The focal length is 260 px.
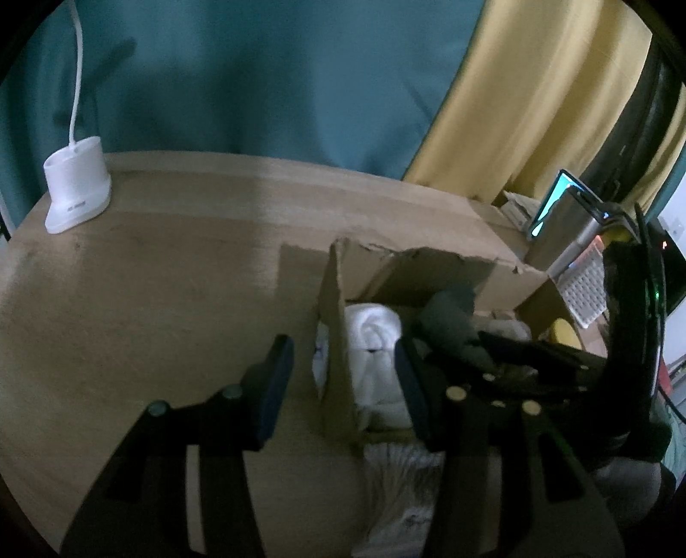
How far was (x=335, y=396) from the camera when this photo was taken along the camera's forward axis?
5.06 inches

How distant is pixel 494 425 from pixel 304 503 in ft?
0.410

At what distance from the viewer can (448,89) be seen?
29.1 cm

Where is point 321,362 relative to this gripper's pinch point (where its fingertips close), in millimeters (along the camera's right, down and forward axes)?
(-11, 16, 21)

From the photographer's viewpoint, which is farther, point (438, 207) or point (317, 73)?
point (438, 207)

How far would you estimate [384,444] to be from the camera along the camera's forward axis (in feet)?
0.435

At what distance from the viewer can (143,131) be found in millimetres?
270

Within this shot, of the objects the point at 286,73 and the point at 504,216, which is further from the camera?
the point at 504,216

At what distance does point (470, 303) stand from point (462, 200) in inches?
12.74

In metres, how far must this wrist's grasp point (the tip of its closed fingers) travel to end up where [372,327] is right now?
0.045

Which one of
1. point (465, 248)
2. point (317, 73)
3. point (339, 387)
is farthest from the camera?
point (465, 248)

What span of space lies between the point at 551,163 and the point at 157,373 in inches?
28.35

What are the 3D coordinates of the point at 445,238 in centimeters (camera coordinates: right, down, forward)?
(14.5, -5.4, 34.4)

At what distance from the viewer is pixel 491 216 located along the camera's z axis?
45.3cm

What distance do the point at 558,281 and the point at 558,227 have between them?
102 mm

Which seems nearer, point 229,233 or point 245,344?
point 245,344

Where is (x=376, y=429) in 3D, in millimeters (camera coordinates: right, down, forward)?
(20, 86, 131)

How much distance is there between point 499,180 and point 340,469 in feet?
1.862

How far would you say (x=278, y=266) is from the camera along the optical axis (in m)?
0.232

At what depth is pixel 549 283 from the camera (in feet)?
0.757

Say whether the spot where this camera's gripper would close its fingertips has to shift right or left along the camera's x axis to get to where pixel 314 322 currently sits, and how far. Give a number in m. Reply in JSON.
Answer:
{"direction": "left", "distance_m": 0.021}

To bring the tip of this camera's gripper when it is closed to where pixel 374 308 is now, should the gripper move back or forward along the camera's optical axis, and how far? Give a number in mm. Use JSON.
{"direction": "forward", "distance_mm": 50}

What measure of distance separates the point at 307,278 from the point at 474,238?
0.283 meters

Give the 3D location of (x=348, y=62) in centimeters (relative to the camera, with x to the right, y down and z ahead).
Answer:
(0.9, -27.4, 25.4)

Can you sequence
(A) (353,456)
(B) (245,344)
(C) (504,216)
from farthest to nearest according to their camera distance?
(C) (504,216), (B) (245,344), (A) (353,456)

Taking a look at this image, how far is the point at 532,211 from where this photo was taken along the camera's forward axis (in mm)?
429

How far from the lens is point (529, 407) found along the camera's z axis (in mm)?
62
